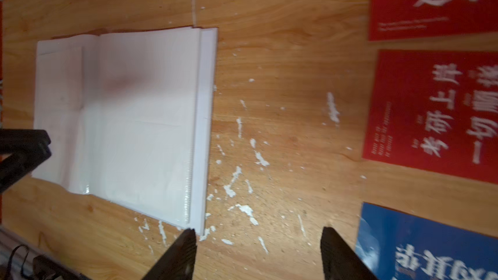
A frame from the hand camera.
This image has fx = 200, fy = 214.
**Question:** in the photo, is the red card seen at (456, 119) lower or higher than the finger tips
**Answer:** higher

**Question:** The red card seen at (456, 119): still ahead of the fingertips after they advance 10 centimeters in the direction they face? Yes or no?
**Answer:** no

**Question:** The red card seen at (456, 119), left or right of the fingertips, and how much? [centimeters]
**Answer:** right: 15.5 centimeters

